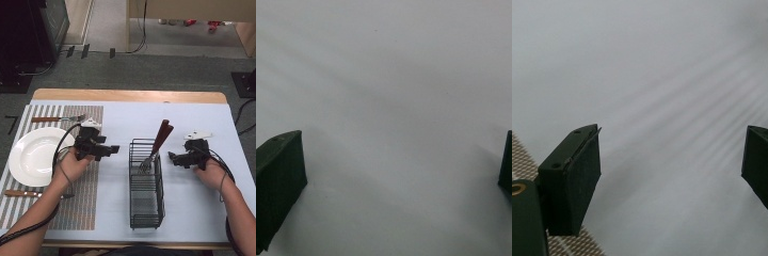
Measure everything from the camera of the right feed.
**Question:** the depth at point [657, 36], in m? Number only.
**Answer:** 0.210

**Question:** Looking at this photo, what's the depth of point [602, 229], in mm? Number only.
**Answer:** 127

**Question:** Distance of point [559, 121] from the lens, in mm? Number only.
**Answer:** 150

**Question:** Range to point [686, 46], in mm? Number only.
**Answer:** 213

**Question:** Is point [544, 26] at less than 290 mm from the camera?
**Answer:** Yes

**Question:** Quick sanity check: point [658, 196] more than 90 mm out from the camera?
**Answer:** Yes

